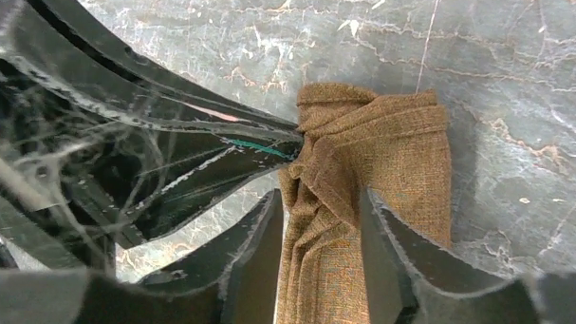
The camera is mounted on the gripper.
[request] How much farther forward along the approach axis is the brown woven napkin at (376, 137) than the fingertips in cm?
[reply] Roughly 4 cm.
[request] Left or right of the gripper: the brown woven napkin at (376, 137)?
[reply] Right.
